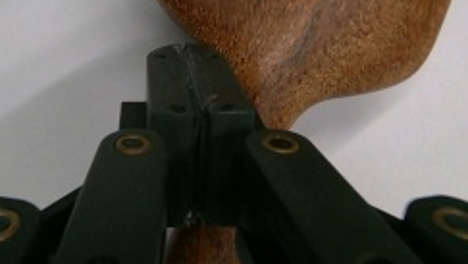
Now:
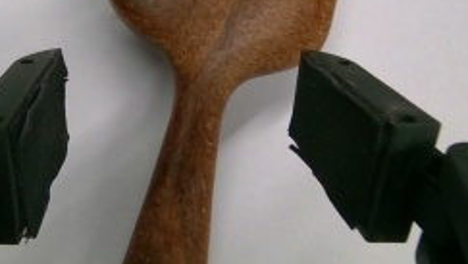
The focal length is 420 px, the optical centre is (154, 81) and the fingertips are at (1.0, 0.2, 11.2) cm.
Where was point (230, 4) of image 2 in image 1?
[314, 1]
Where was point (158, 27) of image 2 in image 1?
[212, 22]
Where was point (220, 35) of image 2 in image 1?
[295, 42]
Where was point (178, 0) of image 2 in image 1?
out of view
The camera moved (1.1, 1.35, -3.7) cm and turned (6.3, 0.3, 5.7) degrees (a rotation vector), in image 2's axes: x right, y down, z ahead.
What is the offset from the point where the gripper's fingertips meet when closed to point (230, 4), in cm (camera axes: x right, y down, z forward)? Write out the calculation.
Match in image 1: (314, 1)
Lens distortion: small
With the camera's turn undone = (314, 1) rotated by (-6.3, -0.3, -5.7) degrees = (303, 33)
Disparity in x = 303 - 230 = 73 px
Pixels from centre = 303 - 154 = 149 px
Depth = (focal length × move right - pixels from centre × move ahead) / disparity = (420 × 1.1 - 149 × (-3.7)) / 73 = (462 - (-551.3)) / 73 = 1013.3 / 73 = 13.9 cm
Right of the camera = (x - centre x) × depth / focal length = (230 - 154) × 13.9 / 420 = 2.5 cm
Down from the camera = (y - centre y) × depth / focal length = (4 - 81) × 13.9 / 420 = -2.5 cm
Offset = (right, down, depth) - fingertips = (2.5, -2.5, 13.9) - (1.0, 0.2, 11.2) = (1.5, -2.7, 2.7) cm
Would closing now pinch that exact spot? no
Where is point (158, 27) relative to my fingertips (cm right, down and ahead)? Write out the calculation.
Match in image 1: (212, 22)
Lens distortion: small
With the camera's turn undone = (212, 22) rotated by (-6.3, -0.3, -5.7) degrees = (205, 63)
Disparity in x = 205 - 158 = 47 px
Pixels from centre = 205 - 154 = 51 px
Depth = (focal length × move right - pixels from centre × move ahead) / disparity = (420 × 1.1 - 51 × (-3.7)) / 47 = (462 - (-188.7)) / 47 = 650.7 / 47 = 13.8 cm
Right of the camera = (x - centre x) × depth / focal length = (158 - 154) × 13.8 / 420 = 0.1 cm
Down from the camera = (y - centre y) × depth / focal length = (27 - 81) × 13.8 / 420 = -1.8 cm
Offset = (right, down, depth) - fingertips = (0.1, -1.8, 13.8) - (1.0, 0.2, 11.2) = (-0.9, -2.0, 2.6) cm
Would closing now pinch that exact spot? no
